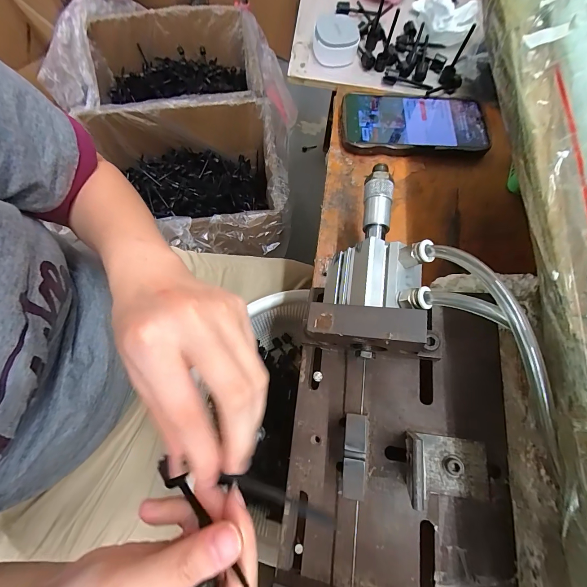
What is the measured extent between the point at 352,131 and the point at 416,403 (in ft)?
0.945

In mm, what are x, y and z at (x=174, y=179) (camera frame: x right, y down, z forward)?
(-294, -282, 741)

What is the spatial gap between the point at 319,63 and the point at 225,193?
0.429 meters

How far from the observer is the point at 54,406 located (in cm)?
26.8

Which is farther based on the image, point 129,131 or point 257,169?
point 257,169

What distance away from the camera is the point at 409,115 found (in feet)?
1.121

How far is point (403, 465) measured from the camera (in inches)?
8.27

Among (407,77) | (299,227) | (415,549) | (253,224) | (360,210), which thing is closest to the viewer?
(415,549)

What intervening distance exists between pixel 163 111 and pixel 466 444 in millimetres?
819

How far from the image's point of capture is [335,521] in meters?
0.212

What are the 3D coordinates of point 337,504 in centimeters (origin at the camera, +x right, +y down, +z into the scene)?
(3.2, 15.2, 21.5)

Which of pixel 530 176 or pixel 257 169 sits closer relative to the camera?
pixel 530 176

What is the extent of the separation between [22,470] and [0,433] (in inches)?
3.92

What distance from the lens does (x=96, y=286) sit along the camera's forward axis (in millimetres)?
326

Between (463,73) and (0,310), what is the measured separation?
52.5 cm

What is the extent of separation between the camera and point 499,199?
1.080 ft

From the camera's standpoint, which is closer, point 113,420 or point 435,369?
point 435,369

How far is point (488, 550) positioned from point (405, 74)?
0.469 m

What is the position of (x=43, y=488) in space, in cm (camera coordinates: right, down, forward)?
(-25.1, 19.5, 30.0)

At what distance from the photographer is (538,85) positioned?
7.68 inches

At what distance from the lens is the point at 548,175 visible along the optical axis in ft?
0.565

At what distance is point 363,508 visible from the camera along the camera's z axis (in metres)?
0.209

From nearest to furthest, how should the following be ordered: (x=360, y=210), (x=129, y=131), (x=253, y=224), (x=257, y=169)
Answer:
(x=360, y=210), (x=253, y=224), (x=129, y=131), (x=257, y=169)
